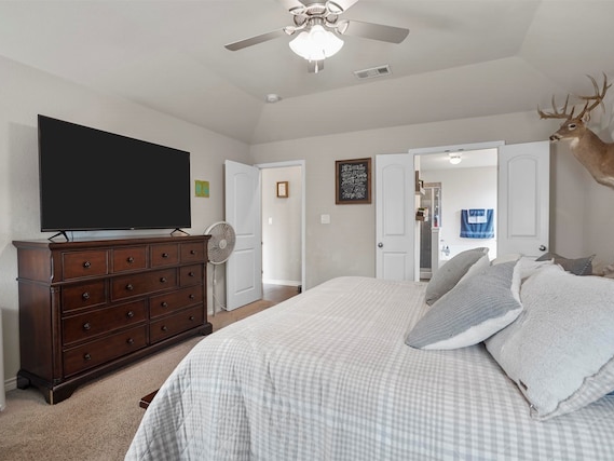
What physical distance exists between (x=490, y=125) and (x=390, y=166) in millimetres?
1133

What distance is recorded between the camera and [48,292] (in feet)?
6.72

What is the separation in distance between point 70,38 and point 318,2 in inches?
72.4

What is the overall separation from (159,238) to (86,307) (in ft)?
2.49

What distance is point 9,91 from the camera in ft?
7.22

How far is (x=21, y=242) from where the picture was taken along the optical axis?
2146 millimetres

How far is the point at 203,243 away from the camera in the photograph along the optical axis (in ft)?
10.7

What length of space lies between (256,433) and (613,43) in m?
3.19

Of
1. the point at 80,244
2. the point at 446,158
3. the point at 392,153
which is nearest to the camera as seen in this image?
the point at 80,244

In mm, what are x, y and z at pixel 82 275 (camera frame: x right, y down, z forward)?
(-1549, 312, 2180)

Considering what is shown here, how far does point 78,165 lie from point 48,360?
53.7 inches

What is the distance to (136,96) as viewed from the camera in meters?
3.02

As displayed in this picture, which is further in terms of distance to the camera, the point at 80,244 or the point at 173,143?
the point at 173,143

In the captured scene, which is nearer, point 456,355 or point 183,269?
point 456,355

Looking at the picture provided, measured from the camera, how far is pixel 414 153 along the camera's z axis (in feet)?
12.9

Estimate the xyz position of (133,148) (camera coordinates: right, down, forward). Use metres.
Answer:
(-1.53, -0.72, 2.79)

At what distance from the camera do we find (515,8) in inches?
88.6

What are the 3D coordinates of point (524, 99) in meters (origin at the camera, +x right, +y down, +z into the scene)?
(2.19, -1.32, 3.32)

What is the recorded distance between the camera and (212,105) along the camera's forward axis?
356cm

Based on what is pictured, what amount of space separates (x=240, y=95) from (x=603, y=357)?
3.65 m

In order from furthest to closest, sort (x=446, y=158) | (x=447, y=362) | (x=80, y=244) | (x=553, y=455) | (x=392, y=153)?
(x=446, y=158) → (x=392, y=153) → (x=80, y=244) → (x=447, y=362) → (x=553, y=455)

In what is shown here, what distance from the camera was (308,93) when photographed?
3.67m

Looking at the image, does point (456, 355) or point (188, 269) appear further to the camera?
point (188, 269)
